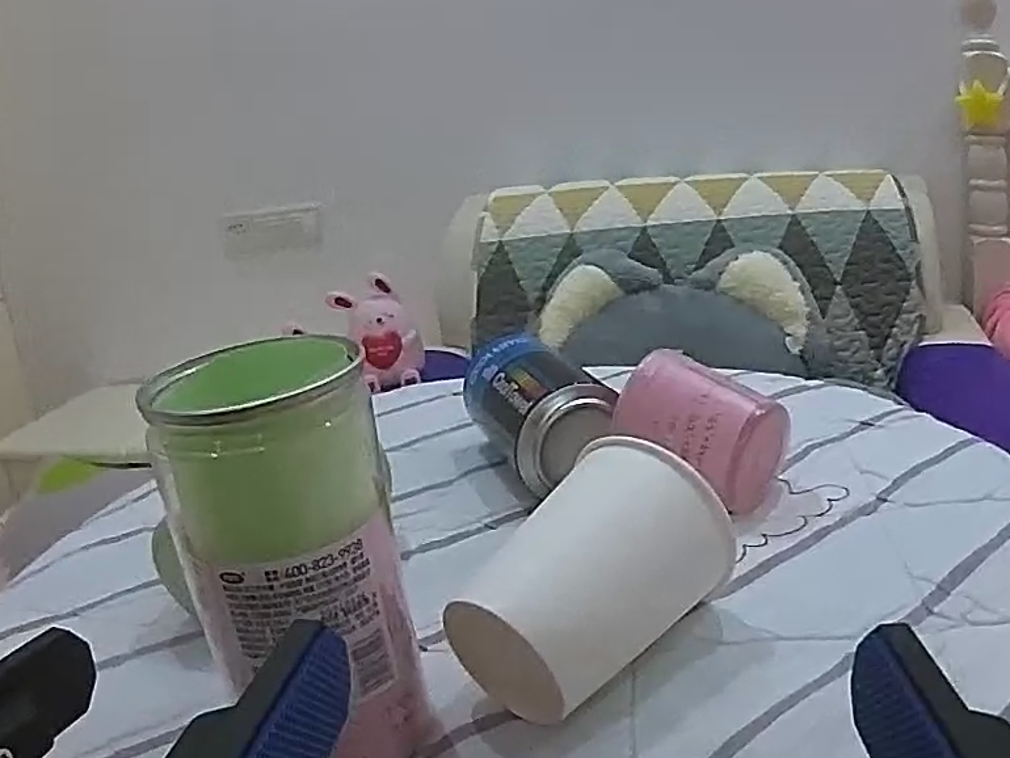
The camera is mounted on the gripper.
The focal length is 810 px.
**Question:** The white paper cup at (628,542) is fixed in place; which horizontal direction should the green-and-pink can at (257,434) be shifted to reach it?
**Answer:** right

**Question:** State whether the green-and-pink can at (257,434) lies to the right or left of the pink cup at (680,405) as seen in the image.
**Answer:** left

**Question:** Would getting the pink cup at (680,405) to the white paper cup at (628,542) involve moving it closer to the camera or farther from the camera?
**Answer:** closer

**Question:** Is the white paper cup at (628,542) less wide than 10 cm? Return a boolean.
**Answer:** True

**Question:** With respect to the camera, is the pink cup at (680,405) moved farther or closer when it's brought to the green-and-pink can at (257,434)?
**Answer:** closer

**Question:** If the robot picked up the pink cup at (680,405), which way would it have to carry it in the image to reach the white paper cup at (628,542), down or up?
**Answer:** down

